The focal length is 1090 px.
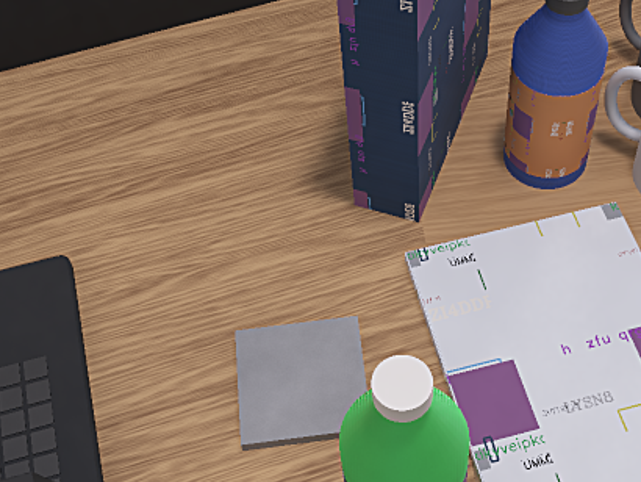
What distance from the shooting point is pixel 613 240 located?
81.3cm

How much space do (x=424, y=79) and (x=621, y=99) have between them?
0.25 m

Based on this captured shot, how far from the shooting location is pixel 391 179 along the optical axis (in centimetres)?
81.6

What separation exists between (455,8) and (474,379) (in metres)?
0.26

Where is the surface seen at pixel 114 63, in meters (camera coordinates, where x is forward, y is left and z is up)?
(0.973, 0.181, 0.157)

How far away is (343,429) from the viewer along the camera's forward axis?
588mm

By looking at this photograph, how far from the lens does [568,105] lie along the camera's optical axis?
776mm

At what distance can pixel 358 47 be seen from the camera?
0.71m

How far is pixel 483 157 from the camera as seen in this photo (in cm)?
88.1

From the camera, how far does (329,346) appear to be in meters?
0.78

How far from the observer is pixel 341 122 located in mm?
914

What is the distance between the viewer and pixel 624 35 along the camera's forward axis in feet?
3.11

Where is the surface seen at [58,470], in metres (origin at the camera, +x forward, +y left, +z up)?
(0.743, 0.173, -0.152)

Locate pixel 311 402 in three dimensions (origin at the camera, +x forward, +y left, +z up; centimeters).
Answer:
(75.9, 0.6, -11.1)
